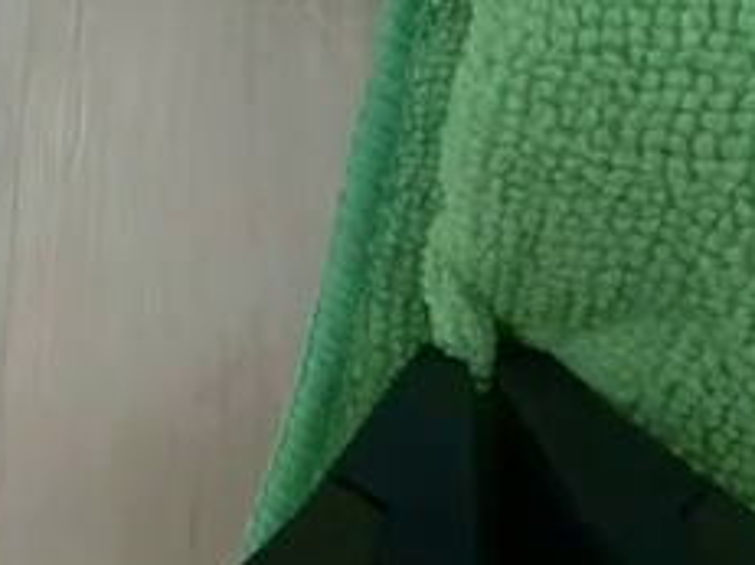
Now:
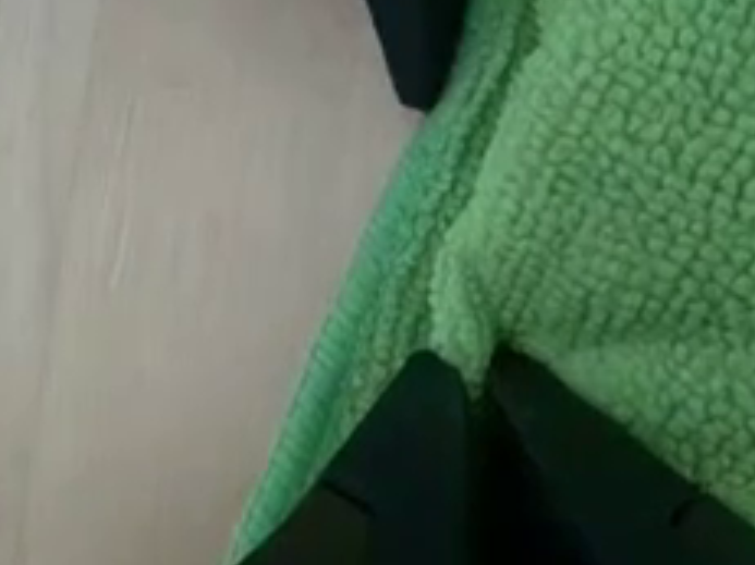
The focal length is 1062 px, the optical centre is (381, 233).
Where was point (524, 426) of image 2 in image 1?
on the gripper
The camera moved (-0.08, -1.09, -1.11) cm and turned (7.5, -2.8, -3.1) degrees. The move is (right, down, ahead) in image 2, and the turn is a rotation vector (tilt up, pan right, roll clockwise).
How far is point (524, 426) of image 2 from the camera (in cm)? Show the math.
Same point in image 1: it moves with the camera, so can't triangulate
Depth by eye ≈ 8.6 cm
